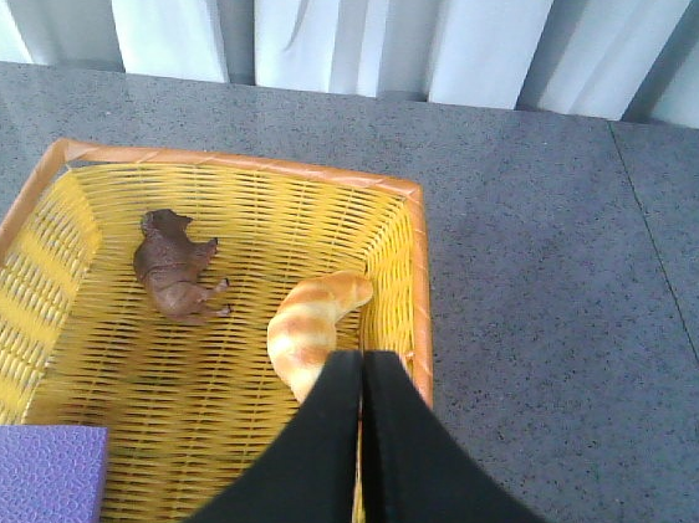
Input: Range to the point at [301, 312], in m?
Output: 0.431 m.
Input: Range to the point at [363, 318], in m?
Output: 0.474 m.
Input: Range to the yellow basket at [229, 186], in m?
Output: 0.486 m.
Input: Range to the point at [16, 51], in m?
Output: 0.606 m.
Input: Range to the point at [29, 150], in m?
Output: 0.555 m.
Input: Range to the point at [18, 236], in m?
Output: 0.417 m.
Input: At what distance from the camera does the point at [529, 292] appear, in m?
Output: 0.521 m.
Input: Determine the distance from the point at [18, 236] to the yellow basket at [229, 186]. I need it in m.
Output: 0.150 m.
